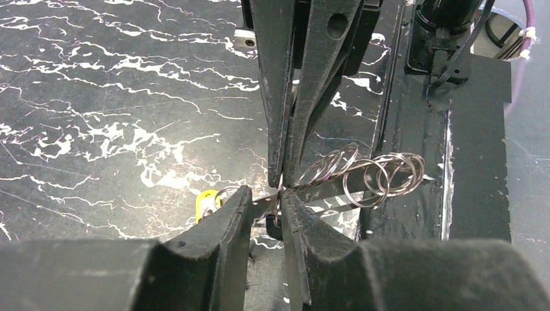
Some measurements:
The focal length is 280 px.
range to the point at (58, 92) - 33.9 cm.
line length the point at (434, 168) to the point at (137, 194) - 29.4 cm.
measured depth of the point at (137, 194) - 27.4 cm.
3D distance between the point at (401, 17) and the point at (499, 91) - 15.3 cm.
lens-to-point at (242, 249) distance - 10.9 cm.
